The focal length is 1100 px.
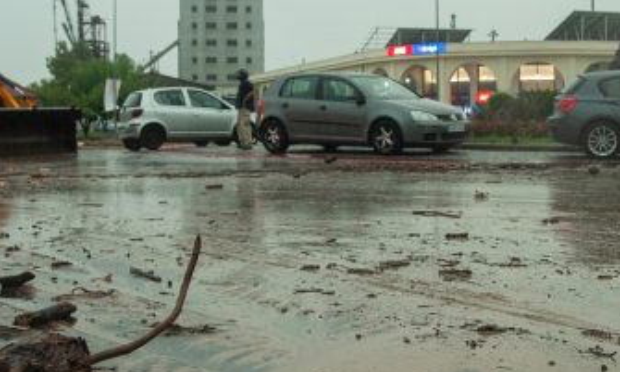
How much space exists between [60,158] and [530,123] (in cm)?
1456

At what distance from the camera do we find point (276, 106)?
23145 mm

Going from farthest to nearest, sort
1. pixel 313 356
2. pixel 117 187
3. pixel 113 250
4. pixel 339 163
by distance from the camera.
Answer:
1. pixel 339 163
2. pixel 117 187
3. pixel 113 250
4. pixel 313 356

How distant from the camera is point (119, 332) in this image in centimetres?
545

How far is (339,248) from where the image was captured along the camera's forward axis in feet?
26.9

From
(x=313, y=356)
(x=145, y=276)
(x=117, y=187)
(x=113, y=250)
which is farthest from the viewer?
(x=117, y=187)

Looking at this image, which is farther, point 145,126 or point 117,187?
point 145,126

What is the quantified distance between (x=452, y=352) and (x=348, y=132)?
676 inches

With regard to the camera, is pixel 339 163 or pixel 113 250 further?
pixel 339 163

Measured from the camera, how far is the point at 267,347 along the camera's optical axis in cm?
511

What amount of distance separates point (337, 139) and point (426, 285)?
618 inches

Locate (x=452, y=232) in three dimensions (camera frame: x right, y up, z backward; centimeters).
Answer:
(119, -39, -909)

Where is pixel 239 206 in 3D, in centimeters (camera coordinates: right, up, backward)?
(-74, -22, -1181)

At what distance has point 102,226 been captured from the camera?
33.3ft

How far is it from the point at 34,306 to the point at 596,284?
127 inches

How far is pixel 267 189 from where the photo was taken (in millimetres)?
14049

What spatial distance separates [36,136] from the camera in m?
25.9

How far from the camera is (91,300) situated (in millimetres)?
6298

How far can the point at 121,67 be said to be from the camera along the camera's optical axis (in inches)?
3161

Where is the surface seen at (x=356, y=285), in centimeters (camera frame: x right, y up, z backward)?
(28, -60, -655)

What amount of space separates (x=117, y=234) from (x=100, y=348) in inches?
178

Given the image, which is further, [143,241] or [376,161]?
[376,161]

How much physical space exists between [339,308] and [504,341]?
1.16 m
